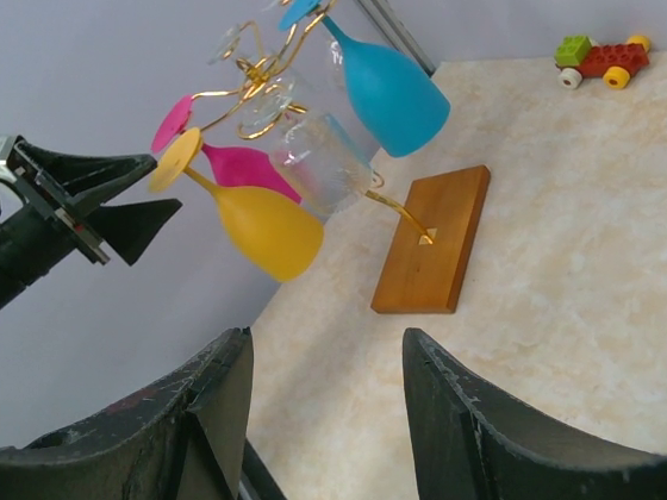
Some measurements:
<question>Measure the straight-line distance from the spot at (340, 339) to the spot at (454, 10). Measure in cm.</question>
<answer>around 53.1 centimeters</answer>
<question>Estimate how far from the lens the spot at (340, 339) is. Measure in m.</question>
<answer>around 0.714 meters</answer>
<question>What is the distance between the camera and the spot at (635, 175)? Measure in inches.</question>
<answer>around 21.5 inches</answer>
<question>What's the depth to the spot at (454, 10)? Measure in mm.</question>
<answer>around 798 millimeters</answer>
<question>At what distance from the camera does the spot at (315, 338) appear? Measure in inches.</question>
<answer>around 29.7 inches</answer>
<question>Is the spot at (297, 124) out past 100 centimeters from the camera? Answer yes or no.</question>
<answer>no</answer>
